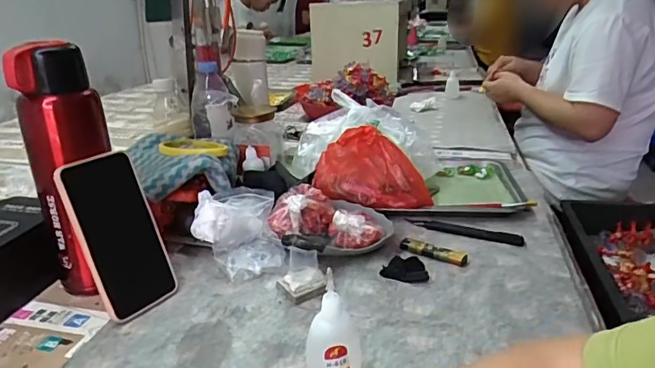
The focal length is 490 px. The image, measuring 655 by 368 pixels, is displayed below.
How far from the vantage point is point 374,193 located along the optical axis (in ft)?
2.167

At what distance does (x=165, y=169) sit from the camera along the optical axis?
0.614 metres

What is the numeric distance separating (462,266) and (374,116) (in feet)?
1.054

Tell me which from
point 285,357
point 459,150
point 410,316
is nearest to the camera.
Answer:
point 285,357

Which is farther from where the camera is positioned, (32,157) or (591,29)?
(591,29)

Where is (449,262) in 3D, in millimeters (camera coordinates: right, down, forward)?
(141, 91, 566)

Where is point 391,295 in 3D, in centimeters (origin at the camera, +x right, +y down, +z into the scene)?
(6.7, 11.8, 51.4)

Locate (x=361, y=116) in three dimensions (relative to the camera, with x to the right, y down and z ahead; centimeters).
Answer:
(5.6, -11.0, 79.5)

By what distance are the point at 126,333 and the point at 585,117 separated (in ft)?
3.148

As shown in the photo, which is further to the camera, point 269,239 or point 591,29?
point 591,29

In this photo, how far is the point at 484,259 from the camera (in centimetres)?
56.9

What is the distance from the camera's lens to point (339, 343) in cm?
38.8

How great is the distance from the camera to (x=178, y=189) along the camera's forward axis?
619 millimetres

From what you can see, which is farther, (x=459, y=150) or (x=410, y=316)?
(x=459, y=150)

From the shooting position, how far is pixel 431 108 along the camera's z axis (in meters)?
1.258

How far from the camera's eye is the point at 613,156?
111.6cm

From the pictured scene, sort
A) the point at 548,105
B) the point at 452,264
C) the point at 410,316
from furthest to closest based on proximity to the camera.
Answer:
the point at 548,105 > the point at 452,264 > the point at 410,316

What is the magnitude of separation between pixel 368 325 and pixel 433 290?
0.092 metres

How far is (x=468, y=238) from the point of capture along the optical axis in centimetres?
61.8

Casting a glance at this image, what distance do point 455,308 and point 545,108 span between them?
74.1 centimetres

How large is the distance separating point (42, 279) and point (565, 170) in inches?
41.85

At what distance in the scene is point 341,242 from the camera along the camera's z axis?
59.7 centimetres

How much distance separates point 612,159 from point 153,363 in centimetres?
108.5
